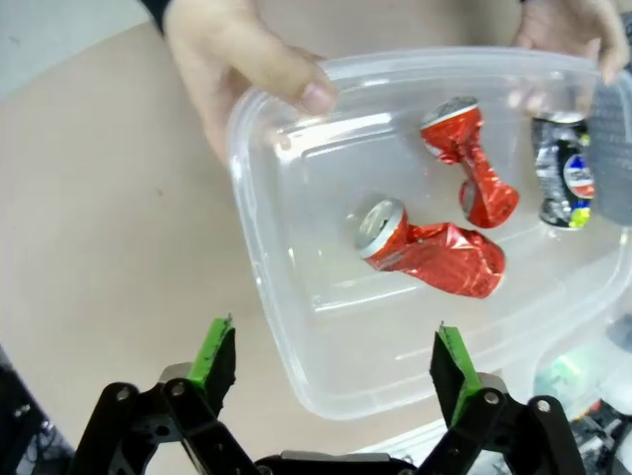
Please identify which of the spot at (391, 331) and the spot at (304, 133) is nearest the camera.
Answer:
the spot at (304, 133)
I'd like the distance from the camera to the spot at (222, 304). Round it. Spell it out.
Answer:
fifteen inches
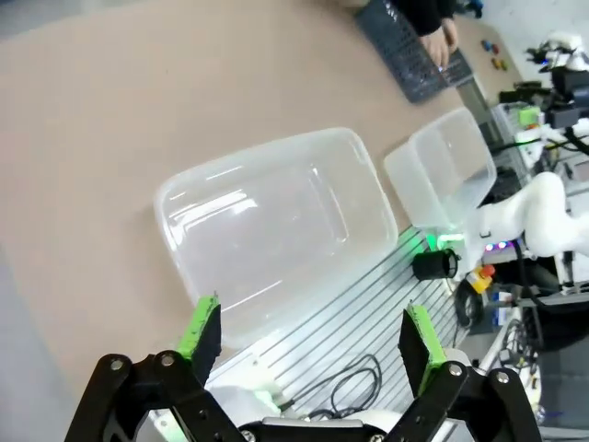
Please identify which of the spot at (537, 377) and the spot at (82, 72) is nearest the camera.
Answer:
the spot at (82, 72)
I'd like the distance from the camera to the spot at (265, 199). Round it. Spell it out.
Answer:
twenty-one inches
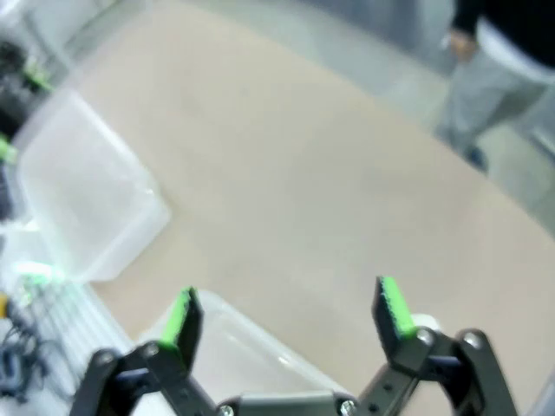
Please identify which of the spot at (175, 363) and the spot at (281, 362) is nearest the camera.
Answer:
the spot at (175, 363)
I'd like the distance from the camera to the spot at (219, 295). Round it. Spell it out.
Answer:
eighteen inches
